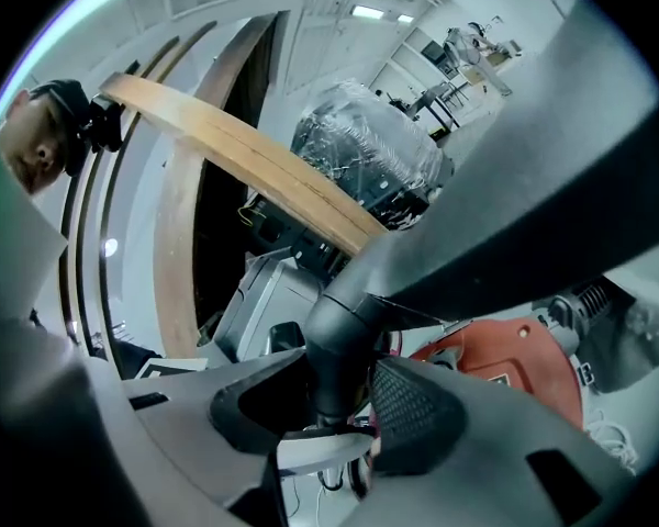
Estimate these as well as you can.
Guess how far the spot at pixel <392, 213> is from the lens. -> 111.9 centimetres
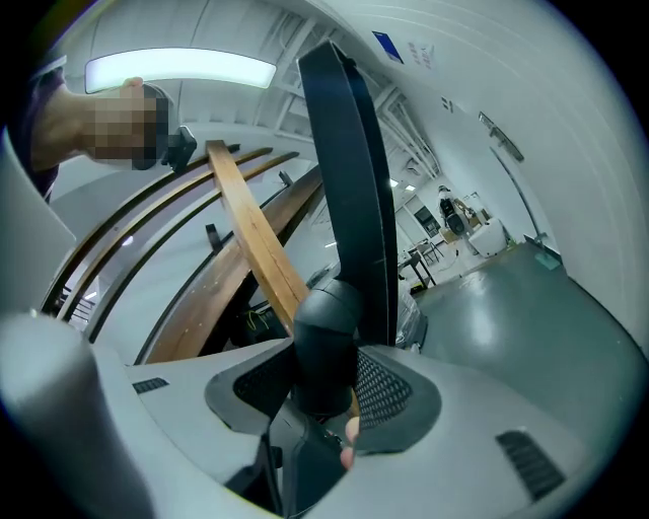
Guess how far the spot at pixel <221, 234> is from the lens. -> 204.6 centimetres
